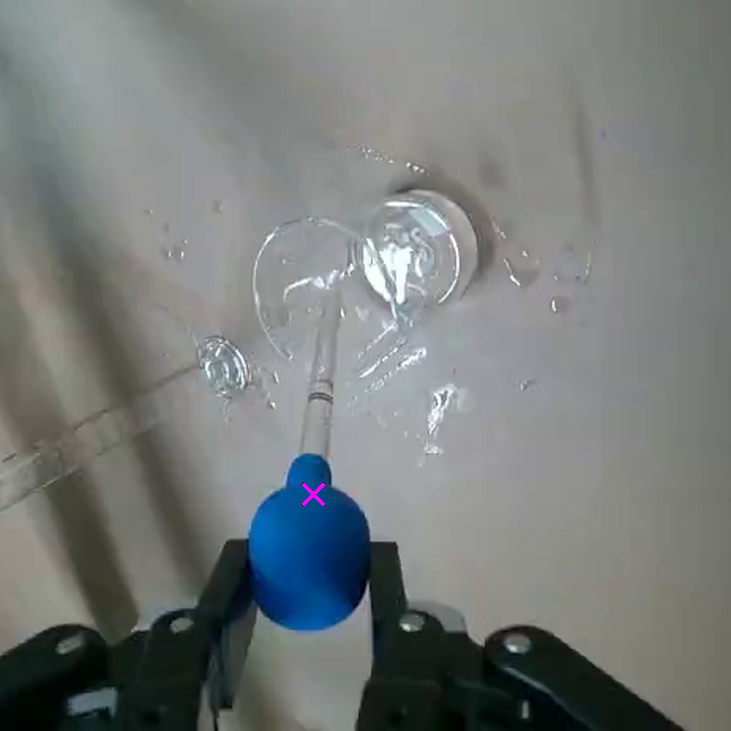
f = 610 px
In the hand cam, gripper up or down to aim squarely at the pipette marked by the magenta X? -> up
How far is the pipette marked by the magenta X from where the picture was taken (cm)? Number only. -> 14.5
